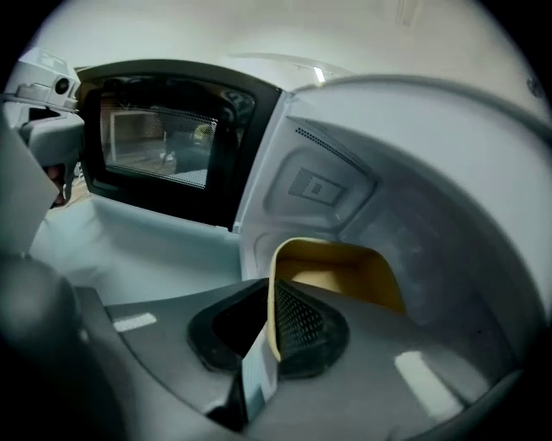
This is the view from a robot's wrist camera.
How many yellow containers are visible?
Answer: There is one yellow container visible.
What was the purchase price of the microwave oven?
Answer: The purchase price of the microwave oven cannot be determined from the photo.
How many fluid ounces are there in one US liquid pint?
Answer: There are 16 US fluid ounces in one US liquid pint.
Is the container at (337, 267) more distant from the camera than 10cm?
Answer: yes
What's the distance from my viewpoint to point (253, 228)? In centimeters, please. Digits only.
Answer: 23.0
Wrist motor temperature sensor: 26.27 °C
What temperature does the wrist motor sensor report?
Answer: The wrist motor sensor reports a temperature of 26.27 °C.
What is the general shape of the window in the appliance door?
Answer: The window is roughly rectangular.
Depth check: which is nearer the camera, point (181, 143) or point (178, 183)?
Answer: point (181, 143)
